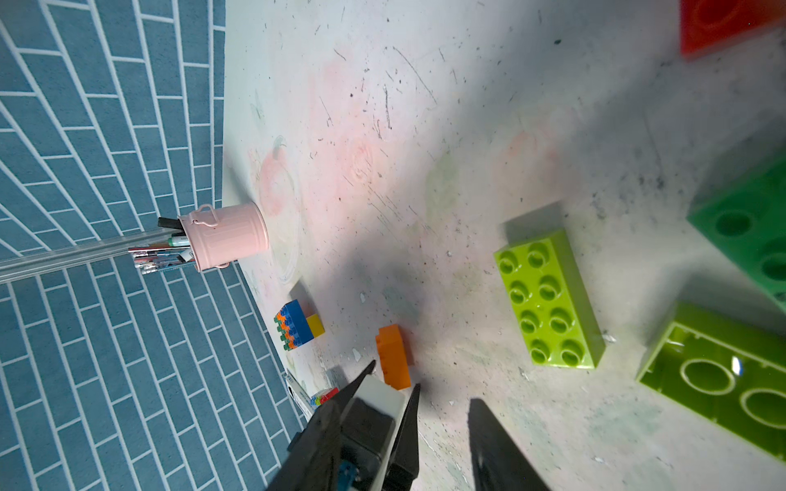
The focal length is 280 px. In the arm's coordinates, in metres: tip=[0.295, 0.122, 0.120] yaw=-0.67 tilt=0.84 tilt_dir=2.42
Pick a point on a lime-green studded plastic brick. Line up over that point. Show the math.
Lime-green studded plastic brick: at (538, 270)
Where the gripper would land: (524, 305)
Offset right in the image: about 0.005 m
Offset up in the image: about 0.022 m
Image right, in the arm's axes = (cos(yaw), sin(yaw)) = (cos(-0.67), sin(-0.67)) = (0.784, -0.621)
Image up, in the arm's axes = (-sin(yaw), cos(yaw)) = (0.621, 0.784)
Move = offset right * image right + offset up * image up = 0.005 * (0.784, -0.621) + 0.022 * (0.621, 0.784) = (0.018, 0.014) m
New position = tip + move = (0.295, 0.122) + (0.018, 0.014) = (0.313, 0.136) m
Length of the move = sqrt(0.018^2 + 0.014^2) = 0.023 m
Lined up before the move (within 0.02 m)? 0.023 >= 0.02, so no
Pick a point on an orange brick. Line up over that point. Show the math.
Orange brick: at (389, 338)
Where the gripper would land: (524, 305)
Offset right in the image: about -0.121 m
Offset up in the image: about -0.102 m
Image right, in the arm's axes = (cos(yaw), sin(yaw)) = (cos(-0.67), sin(-0.67)) = (0.784, -0.621)
Image up, in the arm's axes = (-sin(yaw), cos(yaw)) = (0.621, 0.784)
Move = offset right * image right + offset up * image up = -0.121 * (0.784, -0.621) + (-0.102) * (0.621, 0.784) = (-0.158, -0.005) m
New position = tip + move = (0.295, 0.122) + (-0.158, -0.005) = (0.137, 0.117) m
Length of the move = sqrt((-0.158)^2 + (-0.005)^2) = 0.158 m
Lined up before the move (within 0.02 m)? 0.158 >= 0.02, so no
